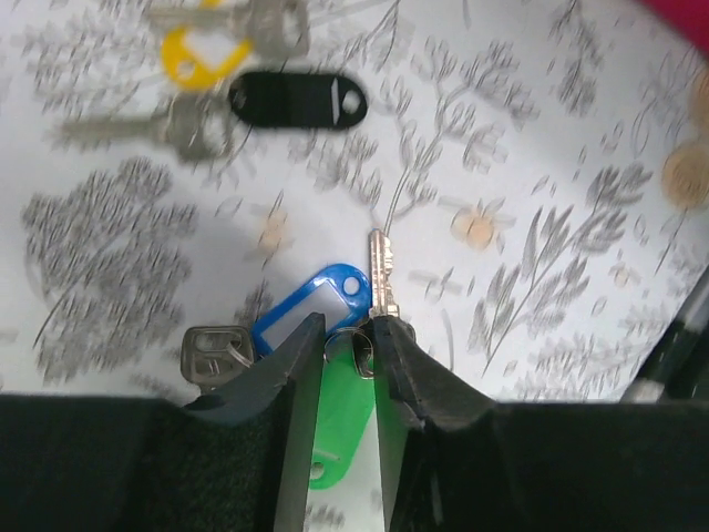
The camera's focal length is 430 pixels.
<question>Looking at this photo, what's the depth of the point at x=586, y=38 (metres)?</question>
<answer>0.179 m</answer>
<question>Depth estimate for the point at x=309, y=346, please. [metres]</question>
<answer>0.111 m</answer>
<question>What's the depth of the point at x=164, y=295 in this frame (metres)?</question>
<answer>0.143 m</answer>
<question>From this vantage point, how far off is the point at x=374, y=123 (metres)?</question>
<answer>0.159 m</answer>
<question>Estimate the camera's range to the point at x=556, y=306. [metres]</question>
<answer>0.174 m</answer>
